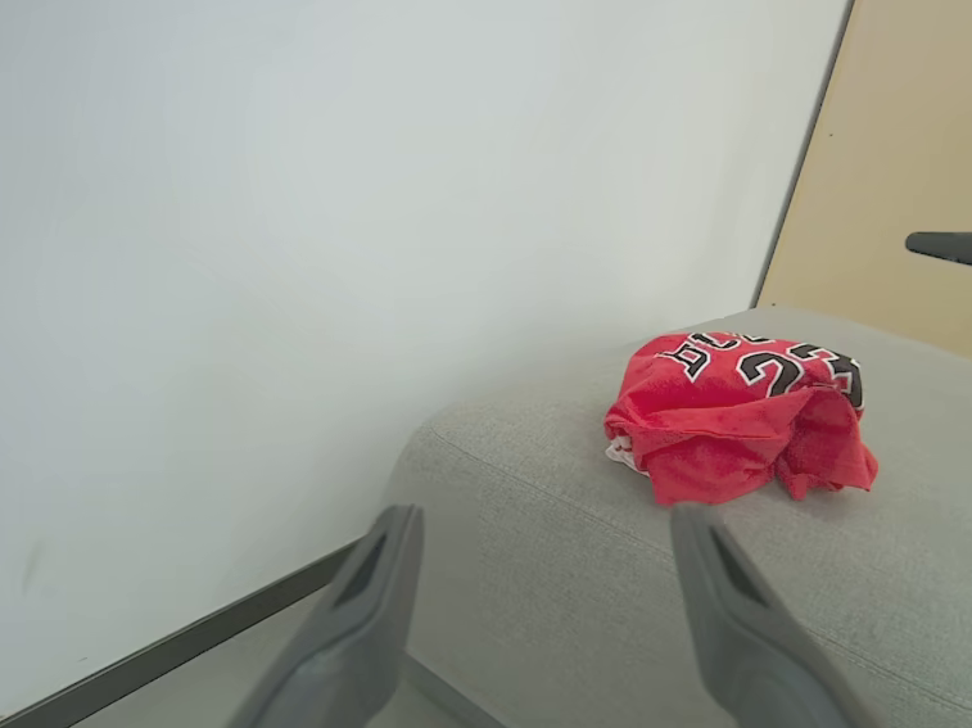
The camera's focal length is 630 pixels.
the seat near x=893, y=595 depth from viewpoint: 40.6cm.
the jersey near x=738, y=412 long side: 18.2cm.
object width the jersey near x=738, y=412: 11.9cm.
the jersey near x=738, y=412 camera distance: 42.5cm.
